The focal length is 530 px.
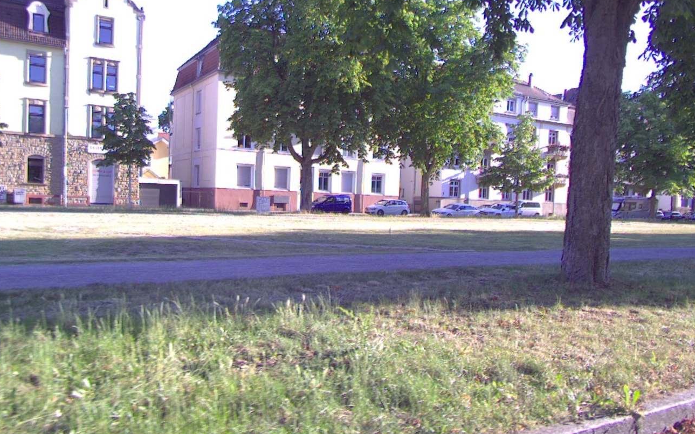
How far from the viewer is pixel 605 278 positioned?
911 centimetres

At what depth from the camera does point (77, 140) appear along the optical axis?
38.1 meters

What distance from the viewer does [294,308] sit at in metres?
6.06

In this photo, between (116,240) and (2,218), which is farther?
(2,218)

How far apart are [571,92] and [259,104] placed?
74.5 feet

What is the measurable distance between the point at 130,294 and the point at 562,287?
20.3 ft

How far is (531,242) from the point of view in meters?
17.9

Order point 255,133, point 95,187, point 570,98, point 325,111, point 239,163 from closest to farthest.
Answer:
point 570,98 < point 325,111 < point 255,133 < point 95,187 < point 239,163

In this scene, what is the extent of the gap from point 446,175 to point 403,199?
19.2 ft

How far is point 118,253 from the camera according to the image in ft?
34.9

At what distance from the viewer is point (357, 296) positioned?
23.7ft

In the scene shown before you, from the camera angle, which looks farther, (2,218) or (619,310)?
(2,218)

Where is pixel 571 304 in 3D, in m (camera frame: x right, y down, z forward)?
(2.91, 1.10, 7.36)

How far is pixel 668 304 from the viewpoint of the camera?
7.75m

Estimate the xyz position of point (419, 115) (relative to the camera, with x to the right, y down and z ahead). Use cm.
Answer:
(473, -656, 3621)

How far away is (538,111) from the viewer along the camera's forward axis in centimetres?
6729

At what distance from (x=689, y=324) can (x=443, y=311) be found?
9.47ft

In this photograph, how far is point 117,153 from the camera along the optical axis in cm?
2772

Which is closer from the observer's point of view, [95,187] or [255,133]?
[255,133]

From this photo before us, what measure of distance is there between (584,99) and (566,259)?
7.92 feet

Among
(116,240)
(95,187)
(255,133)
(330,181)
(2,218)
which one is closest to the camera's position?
(116,240)

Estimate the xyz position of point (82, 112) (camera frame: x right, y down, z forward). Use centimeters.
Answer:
(-1996, -761, 3813)

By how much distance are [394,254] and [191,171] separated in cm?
4061
